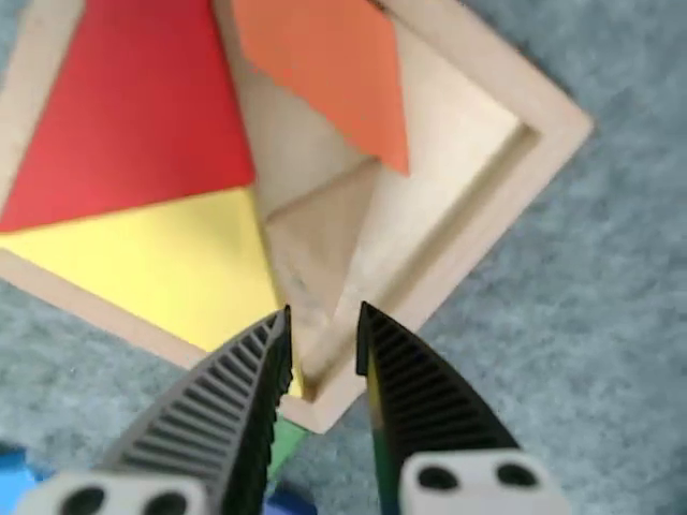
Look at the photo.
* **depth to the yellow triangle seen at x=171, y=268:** 12.2 cm
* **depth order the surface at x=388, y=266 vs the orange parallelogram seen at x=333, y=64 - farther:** The surface at x=388, y=266
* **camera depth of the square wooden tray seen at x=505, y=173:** 11.5 cm
